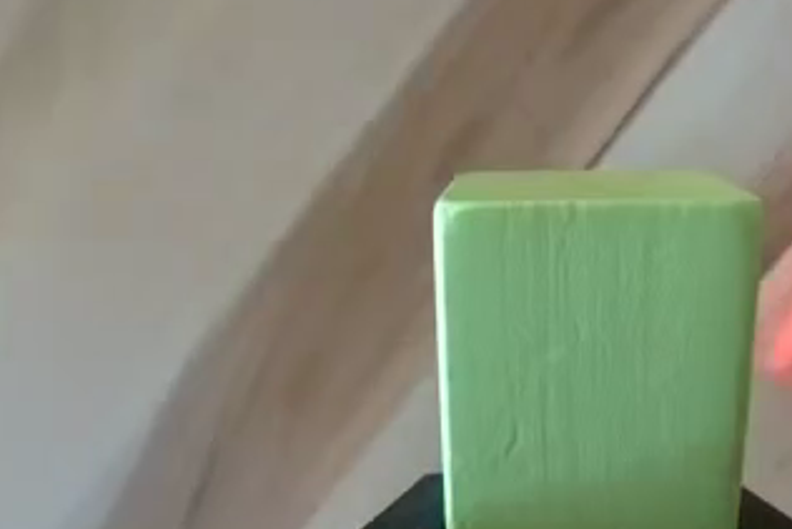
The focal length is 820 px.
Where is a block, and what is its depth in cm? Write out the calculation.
Pixel: (597, 259)
Opposite edges: (444, 456), (740, 456)
Apparent size = 740 − 444 = 296 px
Real size ≈ 2.9 cm
Distance = focal length × real size ÷ apparent size = 820 × 2.9 ÷ 296 = 8.0 cm
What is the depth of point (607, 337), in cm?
7.5
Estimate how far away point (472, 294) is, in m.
0.075
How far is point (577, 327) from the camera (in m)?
0.075
